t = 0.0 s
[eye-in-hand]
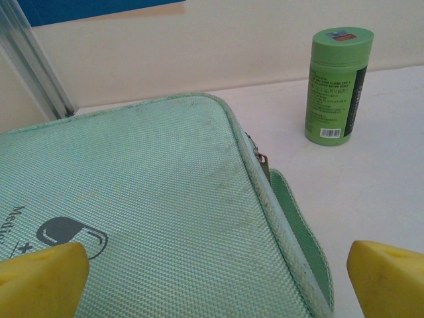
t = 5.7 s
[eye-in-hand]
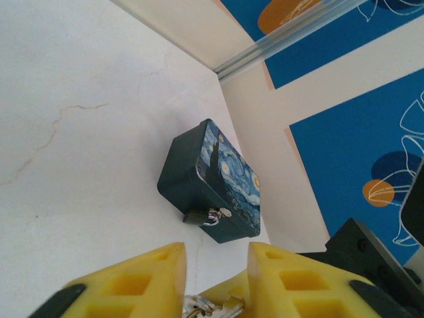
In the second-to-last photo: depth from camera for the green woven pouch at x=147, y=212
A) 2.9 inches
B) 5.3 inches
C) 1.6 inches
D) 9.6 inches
B) 5.3 inches
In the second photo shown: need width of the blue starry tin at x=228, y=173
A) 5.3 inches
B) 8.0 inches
B) 8.0 inches
